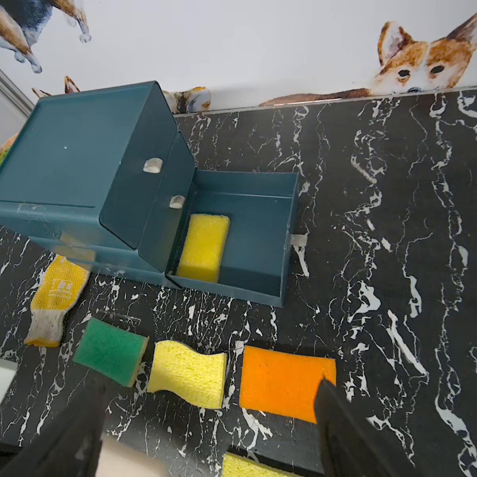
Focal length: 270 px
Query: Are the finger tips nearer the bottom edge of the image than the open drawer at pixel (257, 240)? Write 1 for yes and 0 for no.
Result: 1
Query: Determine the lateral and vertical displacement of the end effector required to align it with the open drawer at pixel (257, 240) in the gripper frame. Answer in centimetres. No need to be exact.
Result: 7 centimetres right and 11 centimetres down
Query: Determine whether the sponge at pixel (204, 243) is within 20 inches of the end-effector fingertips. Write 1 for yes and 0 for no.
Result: 1
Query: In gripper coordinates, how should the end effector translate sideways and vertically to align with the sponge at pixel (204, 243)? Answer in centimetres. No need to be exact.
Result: 1 centimetre left and 12 centimetres down
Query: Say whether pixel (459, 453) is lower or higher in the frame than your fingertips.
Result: lower
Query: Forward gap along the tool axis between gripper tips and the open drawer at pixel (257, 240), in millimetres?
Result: 339 millimetres
